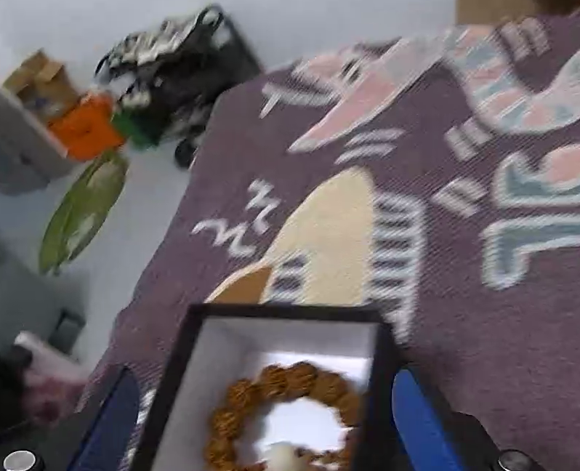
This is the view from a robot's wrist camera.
Question: What is the distance between the camera and the patterned purple cloth @ x=548, y=266? Report lengths in m. Answer in JSON.
Answer: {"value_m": 0.21}

Question: Which is the more distant of the surface at x=539, y=390 and the surface at x=11, y=14? Answer in JSON.
Answer: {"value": "surface at x=11, y=14"}

Question: I want to know how far the surface at x=339, y=47 is from the camera. Report lengths in m. Answer in JSON.
Answer: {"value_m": 1.69}

Question: From the patterned purple cloth @ x=548, y=266, how far is the surface at x=123, y=259? Report lengths in m. Answer in JSON.
Answer: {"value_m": 1.66}

Question: Let me know the depth of the surface at x=105, y=267. Report lengths in m. Answer in JSON.
Answer: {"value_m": 1.70}

